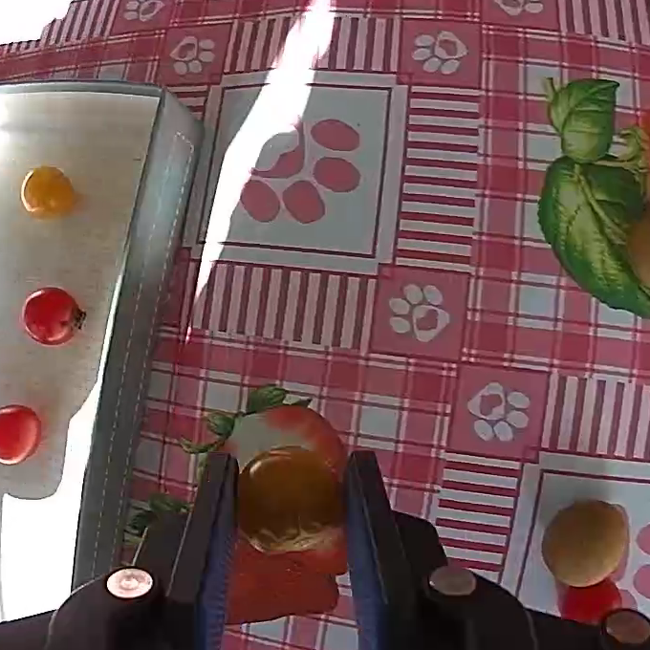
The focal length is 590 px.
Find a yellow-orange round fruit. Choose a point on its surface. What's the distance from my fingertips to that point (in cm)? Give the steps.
Where the fingertips would meet: pixel (291, 485), depth: about 12.9 cm
Yellow-orange round fruit: pixel (288, 488), depth: about 11.4 cm
Ahead = object depth - fingertip depth = 11.4 - 12.9 = -1.5 cm
Right of the fingertips: about -0.1 cm
Down from the fingertips: about -0.4 cm
Total distance = sqrt(ahead^2 + right^2 + down^2) = sqrt((-1.5)^2 + (-0.1)^2 + (-0.4)^2) = 1.6 cm
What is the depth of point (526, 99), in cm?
17.8
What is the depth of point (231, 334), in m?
0.199
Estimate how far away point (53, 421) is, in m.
0.213
